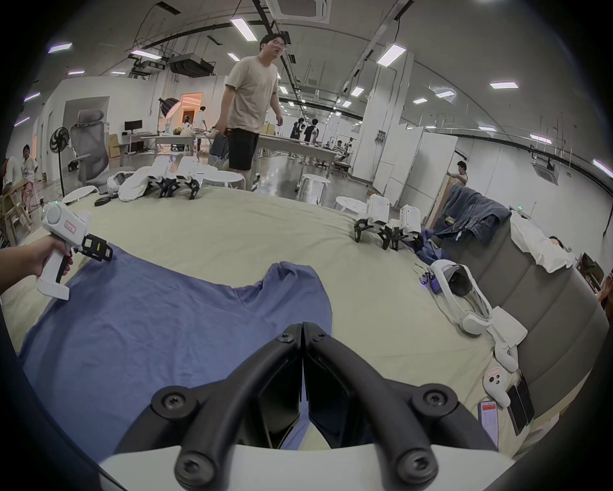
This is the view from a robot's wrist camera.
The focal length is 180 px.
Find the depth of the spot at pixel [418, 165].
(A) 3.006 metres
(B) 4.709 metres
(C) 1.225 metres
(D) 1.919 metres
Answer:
(A)
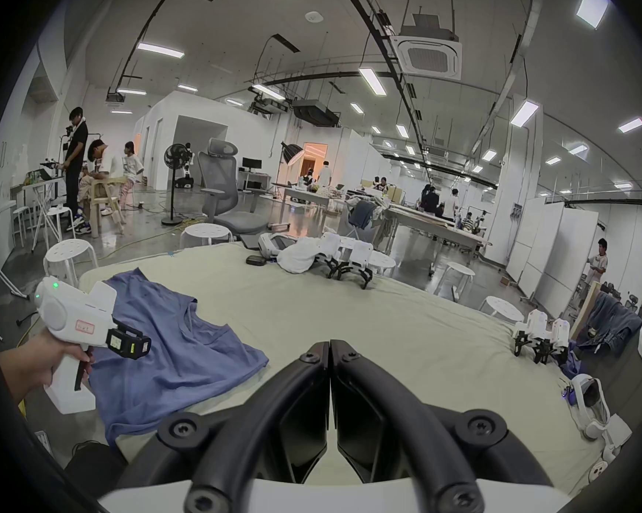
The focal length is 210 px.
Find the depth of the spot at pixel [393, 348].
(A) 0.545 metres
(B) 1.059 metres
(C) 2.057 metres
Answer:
(A)
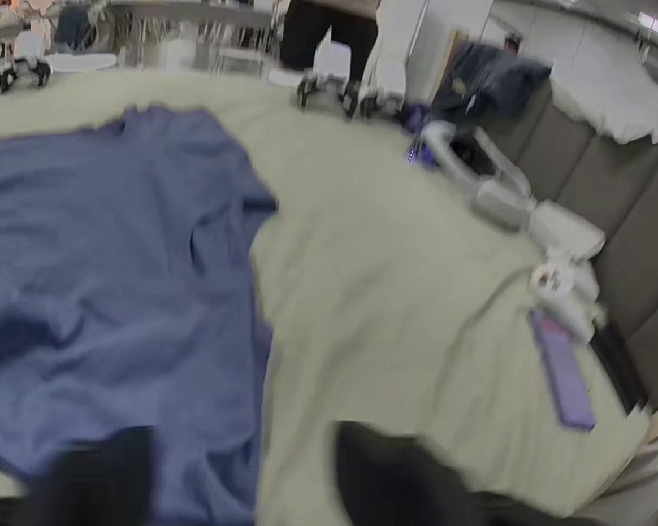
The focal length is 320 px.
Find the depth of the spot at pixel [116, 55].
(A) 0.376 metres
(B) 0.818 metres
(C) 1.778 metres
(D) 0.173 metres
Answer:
(C)
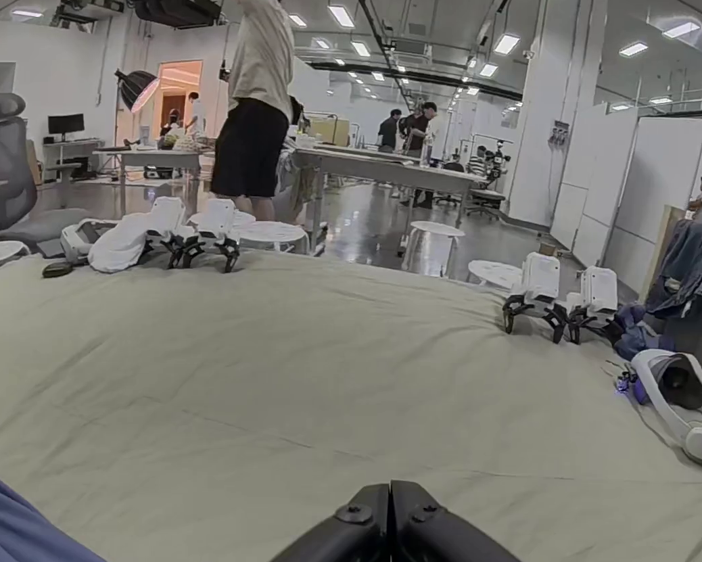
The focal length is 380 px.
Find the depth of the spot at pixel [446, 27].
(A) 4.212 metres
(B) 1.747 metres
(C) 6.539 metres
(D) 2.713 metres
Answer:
(C)
